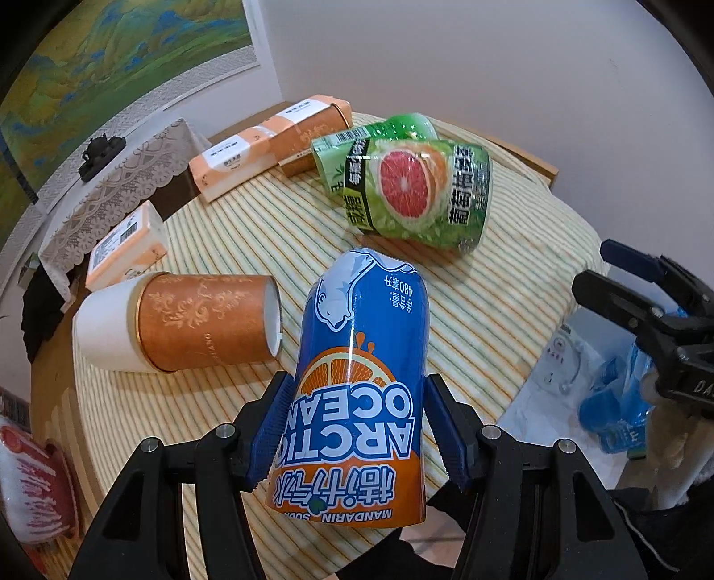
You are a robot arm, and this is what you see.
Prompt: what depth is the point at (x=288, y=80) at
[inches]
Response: 46.7 inches

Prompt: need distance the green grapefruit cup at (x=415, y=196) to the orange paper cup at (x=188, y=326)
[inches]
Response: 6.3 inches

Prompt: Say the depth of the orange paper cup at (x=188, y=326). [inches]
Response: 5.3 inches

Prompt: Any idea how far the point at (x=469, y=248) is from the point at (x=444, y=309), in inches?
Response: 1.9 inches

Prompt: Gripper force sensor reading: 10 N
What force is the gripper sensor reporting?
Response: 10 N

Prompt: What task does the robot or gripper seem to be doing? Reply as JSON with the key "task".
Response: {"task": "gripping a blue and orange drink can at a table"}

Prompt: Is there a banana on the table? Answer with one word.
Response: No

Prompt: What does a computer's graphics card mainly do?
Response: It processes and produces the images shown on the screen.

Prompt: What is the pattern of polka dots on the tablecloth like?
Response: The tablecloth has stripes, not polka dots.

